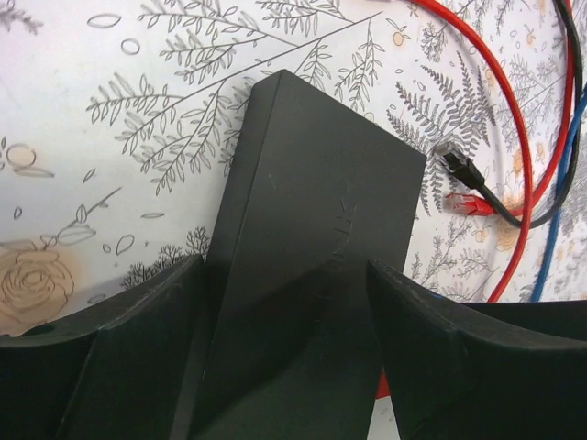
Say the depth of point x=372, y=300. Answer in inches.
It's about 5.6 in away.
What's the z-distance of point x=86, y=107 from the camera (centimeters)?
12.7 cm from the camera.
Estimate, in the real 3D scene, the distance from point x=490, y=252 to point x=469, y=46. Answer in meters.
I get 0.159 m.
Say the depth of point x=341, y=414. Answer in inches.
Roughly 6.7 in from the viewpoint.
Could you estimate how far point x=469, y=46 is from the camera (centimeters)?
About 25.7 cm.
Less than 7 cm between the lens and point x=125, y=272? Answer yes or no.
no
